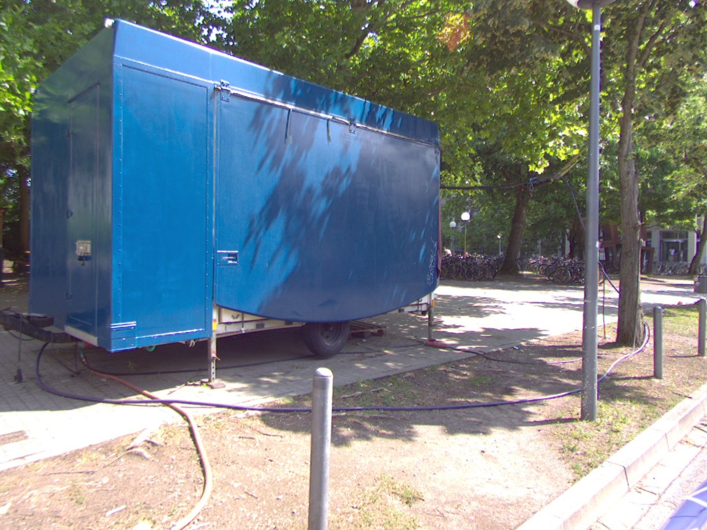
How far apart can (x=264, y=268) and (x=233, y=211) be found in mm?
641

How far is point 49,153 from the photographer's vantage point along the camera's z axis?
16.1 ft

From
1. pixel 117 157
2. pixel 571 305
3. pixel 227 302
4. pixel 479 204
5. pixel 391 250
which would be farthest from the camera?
pixel 479 204

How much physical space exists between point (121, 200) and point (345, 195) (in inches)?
103

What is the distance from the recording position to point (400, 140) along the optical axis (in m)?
6.46

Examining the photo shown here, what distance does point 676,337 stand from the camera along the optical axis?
920 centimetres

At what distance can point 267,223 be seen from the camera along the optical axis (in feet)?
16.1

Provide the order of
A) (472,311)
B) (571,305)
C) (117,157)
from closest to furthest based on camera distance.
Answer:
(117,157) < (472,311) < (571,305)

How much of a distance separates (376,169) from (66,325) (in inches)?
149

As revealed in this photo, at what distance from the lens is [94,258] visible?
4167 millimetres

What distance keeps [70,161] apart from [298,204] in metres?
2.23

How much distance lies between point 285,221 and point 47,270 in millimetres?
2574

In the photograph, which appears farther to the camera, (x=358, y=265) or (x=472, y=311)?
(x=472, y=311)

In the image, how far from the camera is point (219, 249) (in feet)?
14.9

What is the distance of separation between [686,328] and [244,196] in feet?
29.6

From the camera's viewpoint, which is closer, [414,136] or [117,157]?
[117,157]

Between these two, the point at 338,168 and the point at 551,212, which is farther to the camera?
the point at 551,212

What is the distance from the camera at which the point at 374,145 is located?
6068 millimetres

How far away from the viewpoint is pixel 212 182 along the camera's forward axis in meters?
4.44

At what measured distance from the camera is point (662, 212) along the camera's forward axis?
1296 inches

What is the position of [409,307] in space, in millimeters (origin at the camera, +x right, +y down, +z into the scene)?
(732, 551, 6918)

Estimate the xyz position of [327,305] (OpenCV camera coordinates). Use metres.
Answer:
(-0.30, 0.43, 5.58)

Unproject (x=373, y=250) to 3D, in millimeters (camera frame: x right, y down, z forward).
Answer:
(224, -168, 6126)
